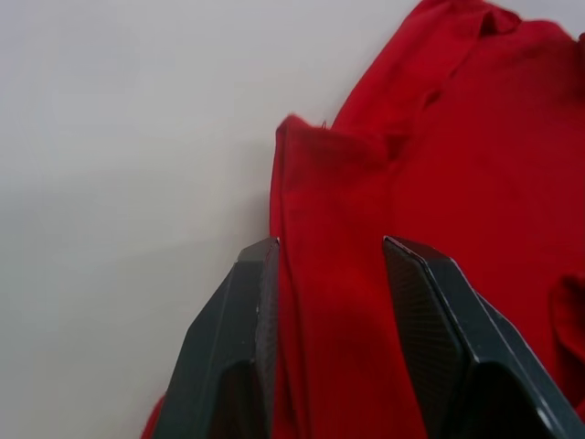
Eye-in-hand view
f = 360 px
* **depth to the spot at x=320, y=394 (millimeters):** 89
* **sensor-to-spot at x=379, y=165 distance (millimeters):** 152
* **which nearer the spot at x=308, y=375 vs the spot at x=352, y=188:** spot at x=308, y=375
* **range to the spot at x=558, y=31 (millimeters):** 244
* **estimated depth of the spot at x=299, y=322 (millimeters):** 99
